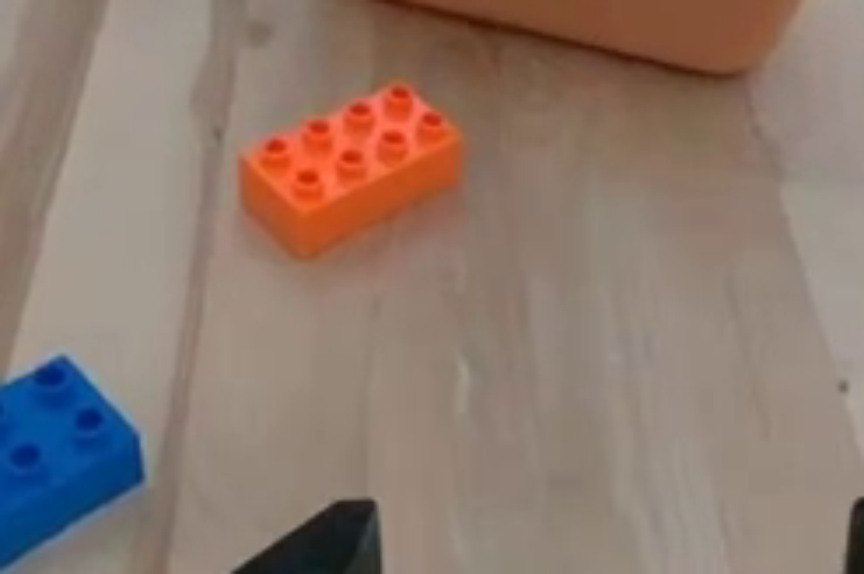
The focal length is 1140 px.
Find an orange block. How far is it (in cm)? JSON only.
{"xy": [362, 162], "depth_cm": 33.4}
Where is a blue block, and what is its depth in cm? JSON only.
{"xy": [19, 463], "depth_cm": 25.4}
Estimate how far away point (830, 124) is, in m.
0.426
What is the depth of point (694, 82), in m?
0.429
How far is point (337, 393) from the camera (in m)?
0.306
